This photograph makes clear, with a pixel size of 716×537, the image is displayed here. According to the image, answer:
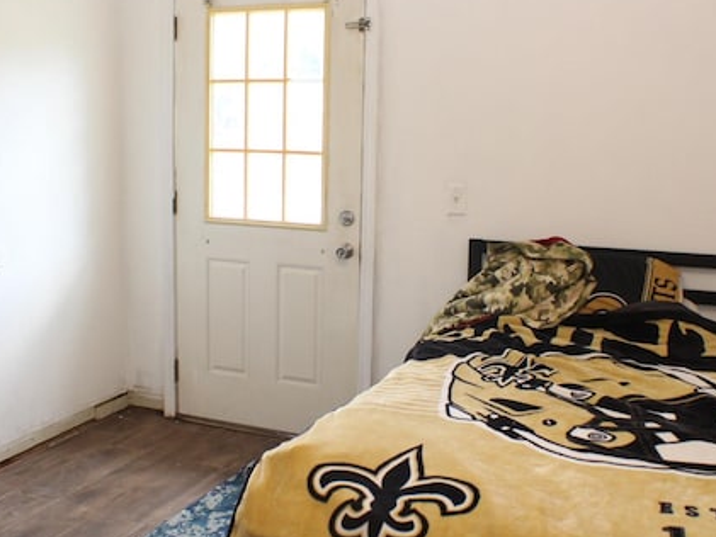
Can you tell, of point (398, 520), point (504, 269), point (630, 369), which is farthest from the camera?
point (504, 269)

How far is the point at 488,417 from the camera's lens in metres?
2.01

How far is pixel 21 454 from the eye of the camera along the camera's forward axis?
11.2 feet

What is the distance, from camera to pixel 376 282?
3578mm

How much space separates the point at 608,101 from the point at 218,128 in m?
1.68

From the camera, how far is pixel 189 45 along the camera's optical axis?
3.69m

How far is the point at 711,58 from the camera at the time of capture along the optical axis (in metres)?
3.04

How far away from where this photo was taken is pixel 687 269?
315cm

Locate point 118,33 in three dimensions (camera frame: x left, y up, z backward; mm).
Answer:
(1149, 1129, -3849)

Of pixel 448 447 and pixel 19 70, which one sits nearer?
pixel 448 447

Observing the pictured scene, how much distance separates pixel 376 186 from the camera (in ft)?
11.5

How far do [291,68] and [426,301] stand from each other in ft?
3.83

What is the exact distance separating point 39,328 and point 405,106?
184cm

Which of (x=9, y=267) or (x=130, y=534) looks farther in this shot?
(x=9, y=267)

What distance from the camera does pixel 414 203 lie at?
3.48 meters

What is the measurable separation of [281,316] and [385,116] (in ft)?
3.32

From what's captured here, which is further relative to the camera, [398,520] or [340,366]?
[340,366]

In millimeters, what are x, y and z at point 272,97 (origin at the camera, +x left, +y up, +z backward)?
(376, 754, -3577)

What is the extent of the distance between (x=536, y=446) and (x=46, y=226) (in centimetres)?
248

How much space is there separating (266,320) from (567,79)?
5.44 ft

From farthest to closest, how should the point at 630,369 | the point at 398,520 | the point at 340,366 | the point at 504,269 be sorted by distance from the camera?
the point at 340,366, the point at 504,269, the point at 630,369, the point at 398,520

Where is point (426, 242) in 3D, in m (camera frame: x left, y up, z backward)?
(-0.29, 0.11, -3.48)

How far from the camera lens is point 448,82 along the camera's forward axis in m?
3.37
